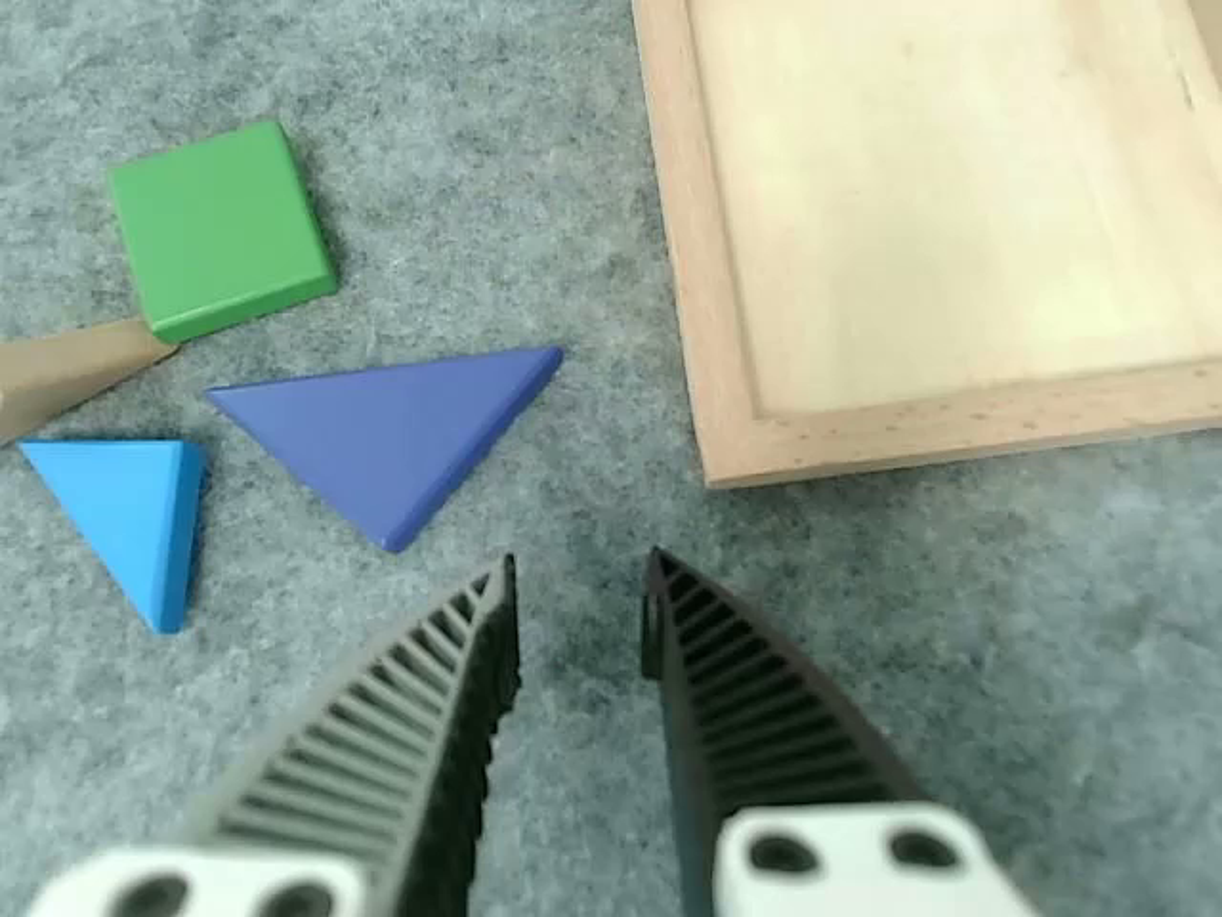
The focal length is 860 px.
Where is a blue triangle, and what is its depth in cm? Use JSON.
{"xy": [384, 440], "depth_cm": 15.5}
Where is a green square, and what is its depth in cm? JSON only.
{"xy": [218, 228], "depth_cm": 16.8}
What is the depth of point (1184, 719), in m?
0.14
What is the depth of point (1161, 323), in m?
0.16
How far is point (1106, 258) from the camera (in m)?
0.16
